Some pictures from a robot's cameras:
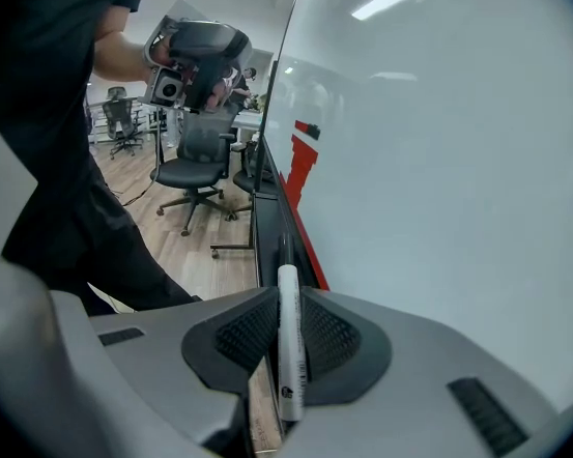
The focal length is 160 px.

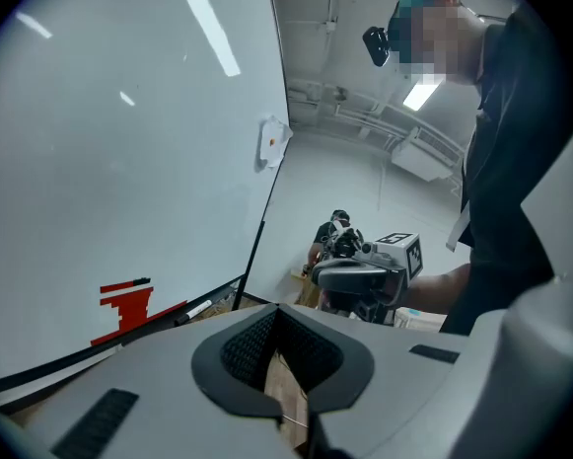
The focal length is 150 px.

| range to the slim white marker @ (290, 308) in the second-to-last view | 11cm |
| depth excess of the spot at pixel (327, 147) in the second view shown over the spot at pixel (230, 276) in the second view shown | 219cm |
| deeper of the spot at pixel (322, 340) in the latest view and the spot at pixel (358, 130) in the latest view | the spot at pixel (358, 130) in the latest view |
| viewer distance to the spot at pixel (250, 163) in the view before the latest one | 147cm |
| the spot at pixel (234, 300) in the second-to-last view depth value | 8cm |
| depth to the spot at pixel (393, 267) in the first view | 8cm |
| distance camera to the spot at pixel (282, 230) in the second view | 261cm |
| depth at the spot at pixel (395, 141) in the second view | 250cm |
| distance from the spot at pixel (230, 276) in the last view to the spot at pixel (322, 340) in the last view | 66cm |
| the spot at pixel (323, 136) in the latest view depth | 286cm |
